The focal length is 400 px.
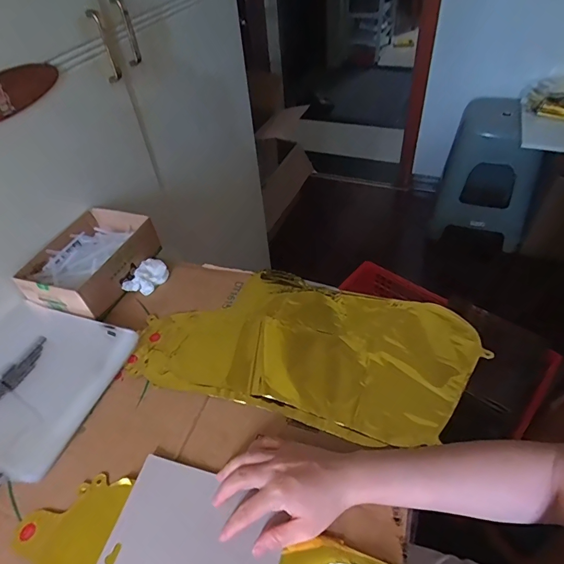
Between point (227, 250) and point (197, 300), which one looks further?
point (227, 250)

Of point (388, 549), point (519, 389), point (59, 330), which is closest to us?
point (388, 549)

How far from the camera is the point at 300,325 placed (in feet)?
1.800

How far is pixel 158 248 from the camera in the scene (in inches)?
26.81

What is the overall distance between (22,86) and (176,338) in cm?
40.0

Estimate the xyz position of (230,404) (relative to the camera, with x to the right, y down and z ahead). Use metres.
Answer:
(-0.062, 0.146, 0.478)

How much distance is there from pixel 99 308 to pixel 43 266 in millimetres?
127

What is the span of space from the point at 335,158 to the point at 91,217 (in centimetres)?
211.8

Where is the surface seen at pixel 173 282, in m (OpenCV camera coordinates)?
(-0.177, 0.000, 0.650)

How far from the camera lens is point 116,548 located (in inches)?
15.00

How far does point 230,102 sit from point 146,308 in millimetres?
824

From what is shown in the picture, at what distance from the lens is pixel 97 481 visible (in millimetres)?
430

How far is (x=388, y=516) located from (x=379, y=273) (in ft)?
2.205

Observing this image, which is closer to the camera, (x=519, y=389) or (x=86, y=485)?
(x=86, y=485)

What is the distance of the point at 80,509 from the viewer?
1.347 ft

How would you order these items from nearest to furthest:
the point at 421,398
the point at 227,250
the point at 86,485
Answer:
the point at 86,485, the point at 421,398, the point at 227,250

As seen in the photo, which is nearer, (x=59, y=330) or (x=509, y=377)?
(x=59, y=330)

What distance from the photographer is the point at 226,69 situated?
1125 millimetres

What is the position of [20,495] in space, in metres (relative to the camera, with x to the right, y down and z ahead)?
(-0.277, 0.226, 0.424)

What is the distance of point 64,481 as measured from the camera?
0.433 m

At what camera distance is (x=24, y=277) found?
1.923 ft

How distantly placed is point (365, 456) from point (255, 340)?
0.663ft

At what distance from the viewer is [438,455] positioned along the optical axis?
395 mm
